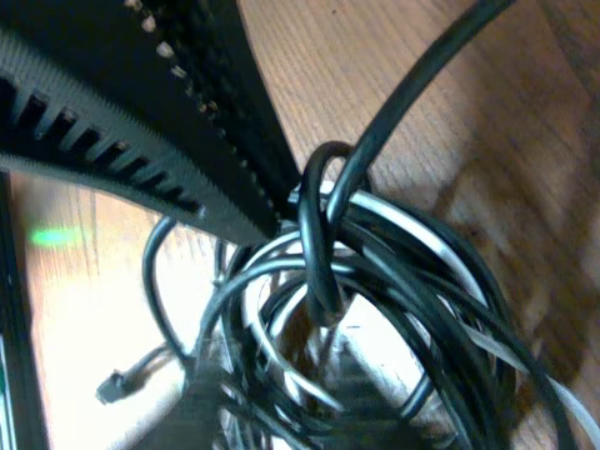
Give me the difference in range between pixel (x=168, y=254) and pixel (x=158, y=160), the first being farther. In cm, please. Leave out the unit.

15.9

Give me the difference in range between pixel (x=131, y=390) and pixel (x=329, y=213), the first being farther. In cm, please. Leave out the unit.

15.3

Give me the difference in range between pixel (x=63, y=330) and pixel (x=473, y=40), the first being farther. In cm, please. Leave out the unit.

15.8

distance from camera to pixel (x=389, y=178) in cm? Leave out the unit.

15.1

Find the distance between pixel (x=389, y=178) and pixel (x=63, y=330). In cm, please. Leave out the unit.

27.5

How far from pixel (x=158, y=160) is pixel (x=168, y=254) in cm? Leave out the unit.

16.9

Roughly how far is pixel (x=131, y=390) from pixel (x=473, y=40) in the actual scene in cm? Leave out the unit.

24.7

